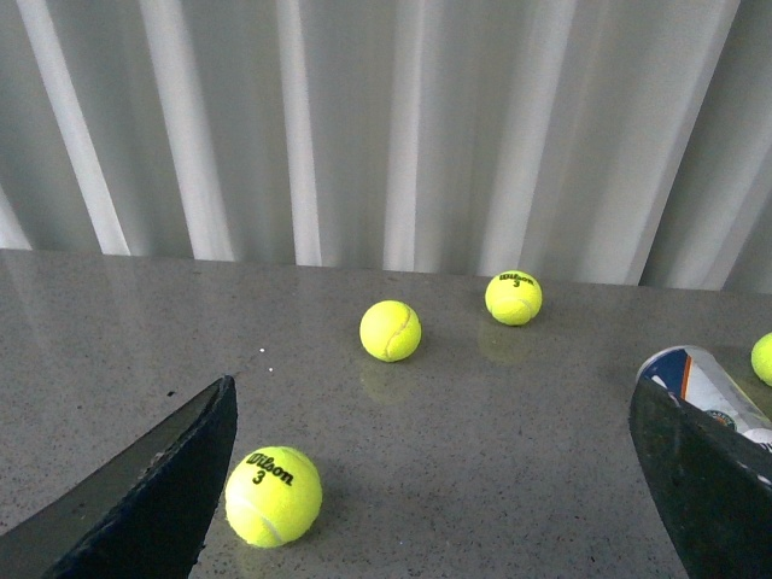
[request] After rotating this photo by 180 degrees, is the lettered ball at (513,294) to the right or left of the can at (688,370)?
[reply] right
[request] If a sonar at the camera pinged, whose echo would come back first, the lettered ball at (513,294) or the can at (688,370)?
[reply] the can
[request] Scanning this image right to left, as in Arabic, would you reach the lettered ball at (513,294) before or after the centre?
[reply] before
